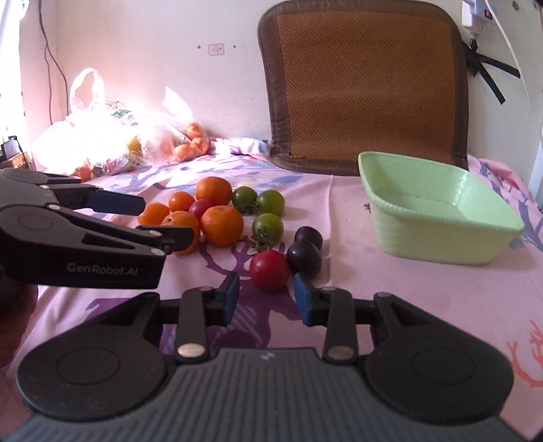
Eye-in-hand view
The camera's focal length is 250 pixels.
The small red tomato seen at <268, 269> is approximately 27 mm in width.
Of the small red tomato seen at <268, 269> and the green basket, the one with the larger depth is the green basket.
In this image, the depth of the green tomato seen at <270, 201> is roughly 252 mm.
